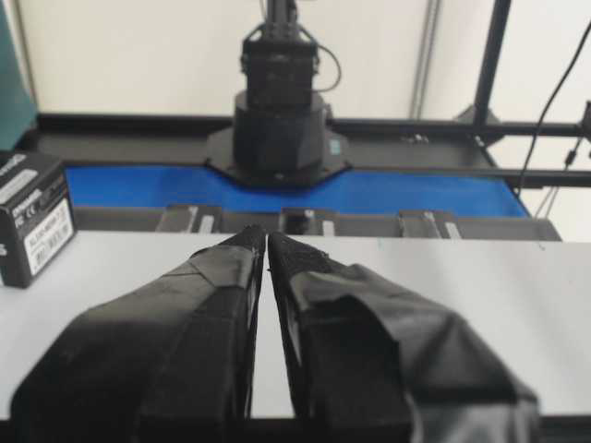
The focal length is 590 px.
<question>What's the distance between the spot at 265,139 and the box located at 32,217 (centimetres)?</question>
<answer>44.5 centimetres.</answer>
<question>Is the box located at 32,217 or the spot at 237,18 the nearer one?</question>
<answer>The box located at 32,217.</answer>
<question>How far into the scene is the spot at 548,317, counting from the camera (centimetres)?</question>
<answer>31.5 centimetres.</answer>
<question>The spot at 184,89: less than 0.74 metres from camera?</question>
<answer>No.</answer>
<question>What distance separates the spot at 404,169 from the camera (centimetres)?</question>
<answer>78.1 centimetres.</answer>
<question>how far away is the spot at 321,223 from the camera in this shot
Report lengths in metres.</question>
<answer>0.485 metres.</answer>
